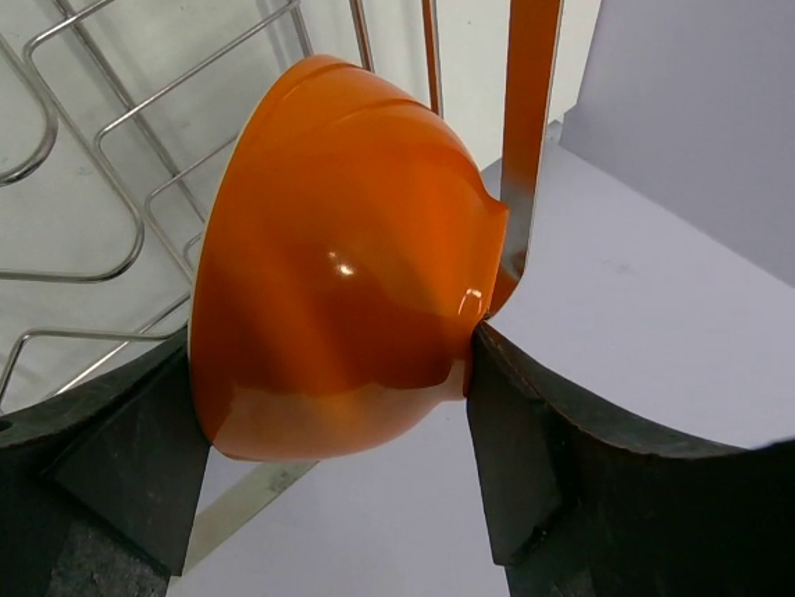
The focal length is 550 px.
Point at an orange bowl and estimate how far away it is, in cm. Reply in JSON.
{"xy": [338, 306], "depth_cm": 11.1}
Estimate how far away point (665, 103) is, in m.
0.342
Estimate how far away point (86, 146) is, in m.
0.185
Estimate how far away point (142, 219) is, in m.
0.215
